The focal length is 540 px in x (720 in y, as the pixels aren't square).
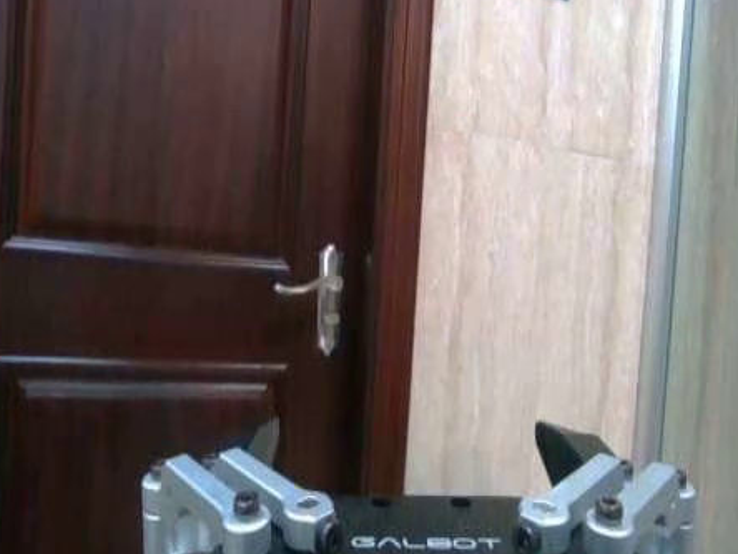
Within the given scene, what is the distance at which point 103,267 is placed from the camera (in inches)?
34.12

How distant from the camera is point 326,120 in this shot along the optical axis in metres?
0.960

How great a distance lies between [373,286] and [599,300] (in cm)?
45.4

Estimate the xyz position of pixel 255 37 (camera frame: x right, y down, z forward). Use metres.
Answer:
(-0.194, -0.307, 0.918)

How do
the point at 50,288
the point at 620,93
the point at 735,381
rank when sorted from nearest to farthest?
1. the point at 50,288
2. the point at 735,381
3. the point at 620,93

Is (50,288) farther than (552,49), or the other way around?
(552,49)

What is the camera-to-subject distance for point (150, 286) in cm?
88.9

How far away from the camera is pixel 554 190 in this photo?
0.995 meters

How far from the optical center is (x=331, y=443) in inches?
39.00

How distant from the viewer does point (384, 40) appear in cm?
90.1

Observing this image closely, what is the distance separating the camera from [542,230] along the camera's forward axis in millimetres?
992

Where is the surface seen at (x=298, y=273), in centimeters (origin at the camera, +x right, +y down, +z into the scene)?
(-12.4, -0.5, 95.9)

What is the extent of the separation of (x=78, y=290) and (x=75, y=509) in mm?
264

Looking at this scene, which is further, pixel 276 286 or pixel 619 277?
pixel 619 277

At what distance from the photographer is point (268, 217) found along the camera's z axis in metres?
0.940

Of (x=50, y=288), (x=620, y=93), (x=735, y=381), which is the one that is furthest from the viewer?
(x=620, y=93)

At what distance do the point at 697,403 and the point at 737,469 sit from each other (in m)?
0.115

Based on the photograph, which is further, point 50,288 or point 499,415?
point 499,415

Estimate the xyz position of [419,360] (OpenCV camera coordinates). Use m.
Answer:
(0.087, 0.106, 0.931)

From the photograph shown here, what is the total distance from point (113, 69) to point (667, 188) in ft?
3.333

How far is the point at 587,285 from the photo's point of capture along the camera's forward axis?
102.5 cm

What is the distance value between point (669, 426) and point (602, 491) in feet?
3.401

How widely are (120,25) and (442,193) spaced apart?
1.838ft
